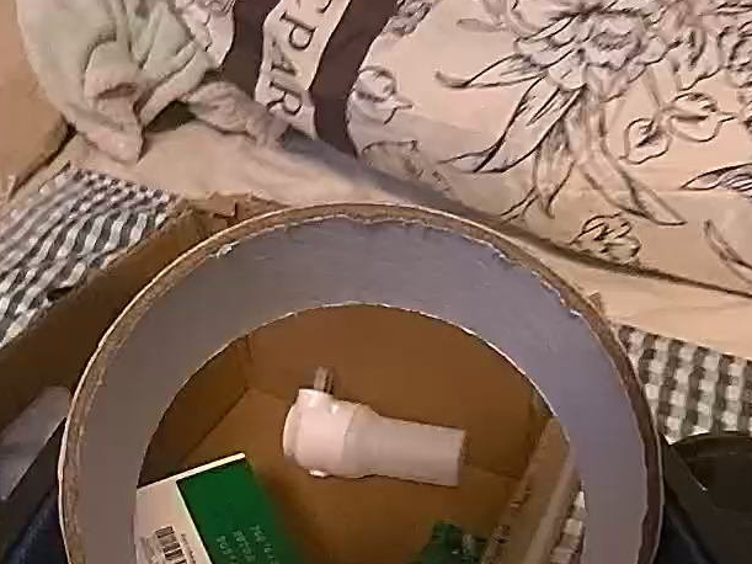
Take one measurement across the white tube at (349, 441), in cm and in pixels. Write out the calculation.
Real span ≈ 9.9 cm
Opposite edges: (284, 423), (460, 472)
Span in pixels = √((460 - 284)² + (472 - 423)²) = 183 px
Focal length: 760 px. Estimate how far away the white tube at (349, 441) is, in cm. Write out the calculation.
Distance = focal length × real span / span in pixels = 760 × 9.9 / 183 = 41.1 cm
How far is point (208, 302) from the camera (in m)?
0.111
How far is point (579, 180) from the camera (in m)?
0.530
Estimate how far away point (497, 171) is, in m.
0.554
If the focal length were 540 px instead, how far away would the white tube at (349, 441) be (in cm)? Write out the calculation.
Distance = focal length × real span / span in pixels = 540 × 9.9 / 183 = 29.2 cm
